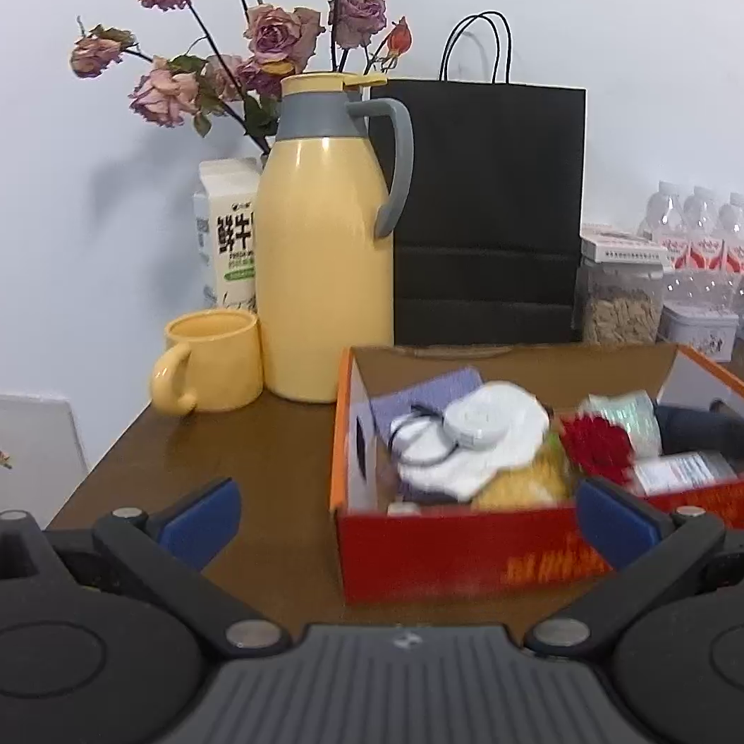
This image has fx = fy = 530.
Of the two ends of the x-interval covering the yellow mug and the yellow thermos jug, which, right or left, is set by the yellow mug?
left
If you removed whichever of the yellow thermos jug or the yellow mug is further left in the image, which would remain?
the yellow thermos jug
